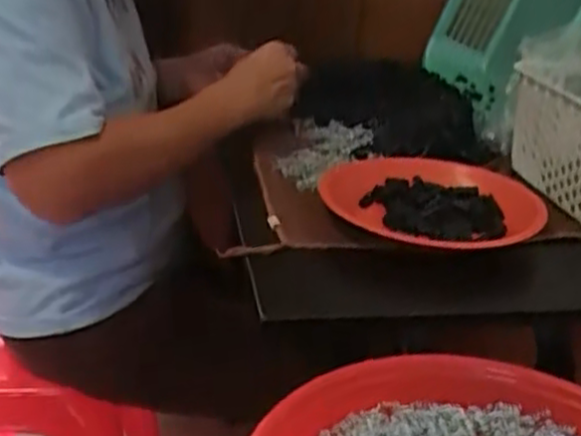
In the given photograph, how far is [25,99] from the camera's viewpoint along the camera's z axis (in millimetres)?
647

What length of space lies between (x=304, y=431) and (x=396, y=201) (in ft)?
1.05

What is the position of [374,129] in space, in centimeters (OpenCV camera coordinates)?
(10.0, -10.5, 89.7)

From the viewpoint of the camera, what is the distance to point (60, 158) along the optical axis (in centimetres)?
67.0

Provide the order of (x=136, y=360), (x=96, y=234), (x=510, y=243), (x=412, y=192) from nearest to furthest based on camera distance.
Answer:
(x=510, y=243), (x=412, y=192), (x=96, y=234), (x=136, y=360)

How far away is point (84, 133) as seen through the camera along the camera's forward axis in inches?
25.92

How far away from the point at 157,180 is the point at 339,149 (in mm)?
205

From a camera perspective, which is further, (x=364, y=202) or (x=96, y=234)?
(x=96, y=234)

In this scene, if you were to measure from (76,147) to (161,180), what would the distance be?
154 millimetres

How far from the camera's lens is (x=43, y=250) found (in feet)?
2.75

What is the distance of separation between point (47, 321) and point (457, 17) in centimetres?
81.0

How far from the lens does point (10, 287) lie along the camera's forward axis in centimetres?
84.5

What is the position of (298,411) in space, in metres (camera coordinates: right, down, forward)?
(0.005, 0.106, 0.413)

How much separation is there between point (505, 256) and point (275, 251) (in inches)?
7.60

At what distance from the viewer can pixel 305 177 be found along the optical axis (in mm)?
779

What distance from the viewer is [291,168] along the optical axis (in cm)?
79.5

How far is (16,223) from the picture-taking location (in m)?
0.81

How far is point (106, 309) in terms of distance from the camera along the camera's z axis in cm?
90.1

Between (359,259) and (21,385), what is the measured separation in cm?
49.4

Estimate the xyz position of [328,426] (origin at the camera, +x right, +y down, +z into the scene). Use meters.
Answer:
(0.021, 0.117, 0.423)

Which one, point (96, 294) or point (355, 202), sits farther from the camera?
point (96, 294)

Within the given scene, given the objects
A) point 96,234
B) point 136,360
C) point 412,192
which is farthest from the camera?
point 136,360

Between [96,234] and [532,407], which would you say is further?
[96,234]
